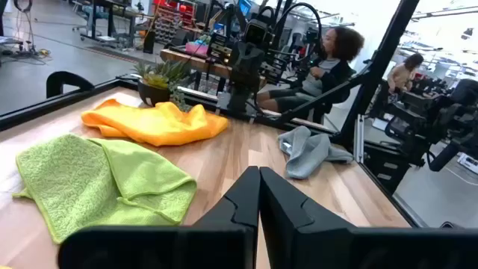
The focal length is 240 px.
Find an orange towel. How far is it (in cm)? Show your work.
Location: (160, 125)
Endpoints: (82, 120), (227, 126)
Size in pixels = sqrt((227 - 82)**2 + (126 - 120)**2) = 145 px
Real size ~ 31.5 cm
Distance = focal length * real size / size in pixels = 240 * 31.5 / 145 = 52.1 cm
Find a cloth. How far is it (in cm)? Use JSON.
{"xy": [309, 149], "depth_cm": 57.4}
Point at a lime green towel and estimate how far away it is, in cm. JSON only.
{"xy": [101, 182], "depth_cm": 31.2}
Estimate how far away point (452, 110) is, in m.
0.642
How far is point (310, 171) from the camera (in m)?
0.517
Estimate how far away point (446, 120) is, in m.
0.659
